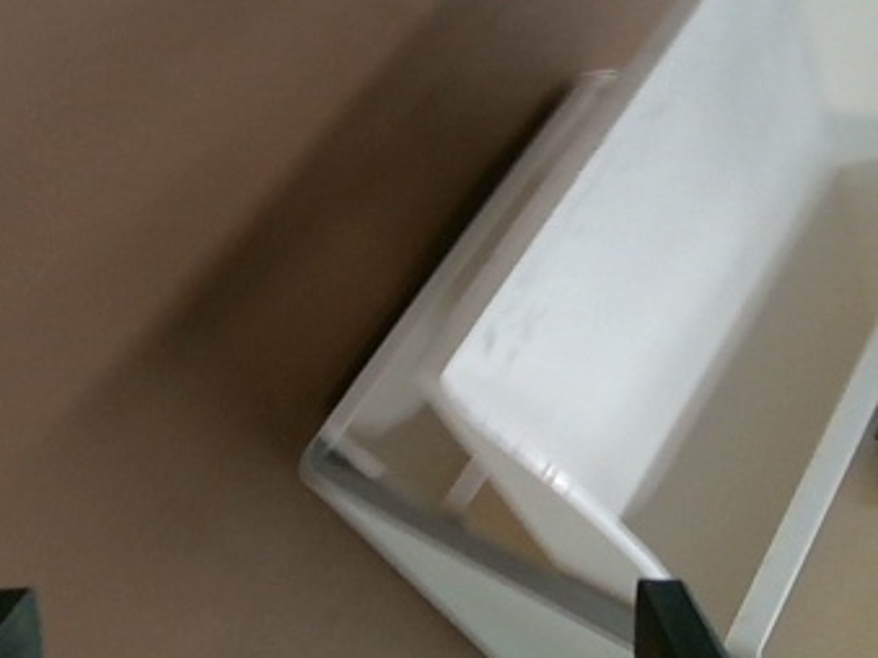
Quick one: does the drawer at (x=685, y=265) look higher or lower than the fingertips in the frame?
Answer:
higher
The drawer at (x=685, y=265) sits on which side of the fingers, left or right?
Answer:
right
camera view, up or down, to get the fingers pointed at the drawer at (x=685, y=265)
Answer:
up
